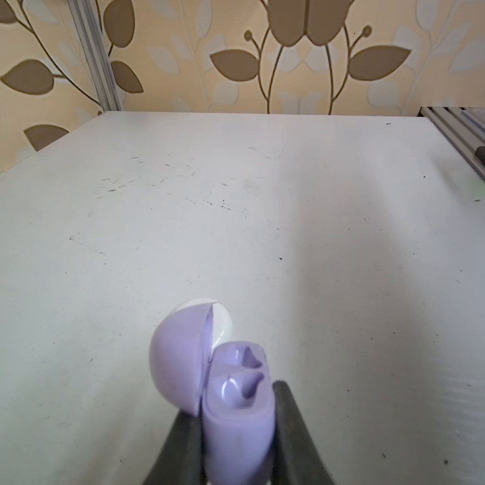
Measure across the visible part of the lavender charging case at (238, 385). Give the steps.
True size ≈ 2.4 cm
Edges: (189, 413), (268, 369)
Size in pixels = √((268 - 189)² + (413 - 369)²) = 90 px
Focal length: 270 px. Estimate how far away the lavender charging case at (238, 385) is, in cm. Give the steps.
Distance from the camera = focal length × true size / size in pixels = 270 × 2.4 / 90 = 7.2 cm
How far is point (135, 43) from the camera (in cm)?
62.1
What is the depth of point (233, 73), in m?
0.615
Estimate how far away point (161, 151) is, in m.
0.464
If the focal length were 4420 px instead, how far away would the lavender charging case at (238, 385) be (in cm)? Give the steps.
Distance from the camera = focal length × true size / size in pixels = 4420 × 2.4 / 90 = 117.9 cm
